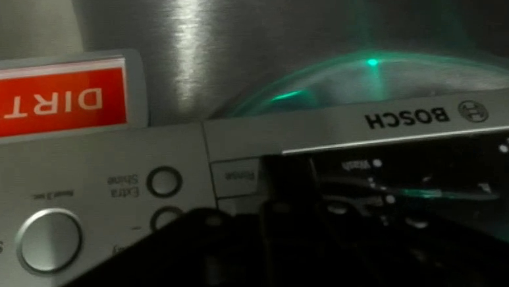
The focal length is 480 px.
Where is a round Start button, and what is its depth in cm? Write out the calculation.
Pixel: (49, 241)
Edge pixels: (16, 241), (82, 241)
Apparent span = 82 − 16 = 66 px
Real span ≈ 2.3 cm
Distance from the camera = focal length × real span ÷ apparent span = 480 × 2.3 ÷ 66 = 16.7 cm
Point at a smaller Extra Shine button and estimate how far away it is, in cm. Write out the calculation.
Pixel: (163, 183)
Edge pixels: (146, 181), (182, 181)
Apparent span = 182 − 146 = 36 px
Real span ≈ 1.3 cm
Distance from the camera = focal length × real span ÷ apparent span = 480 × 1.3 ÷ 36 = 17.3 cm
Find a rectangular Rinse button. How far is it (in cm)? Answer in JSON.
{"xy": [235, 176], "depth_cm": 18.0}
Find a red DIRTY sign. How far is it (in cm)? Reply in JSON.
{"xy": [33, 104], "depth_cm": 21.2}
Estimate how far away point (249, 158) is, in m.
0.18
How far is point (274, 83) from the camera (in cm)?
23.0
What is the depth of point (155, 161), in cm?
18.3
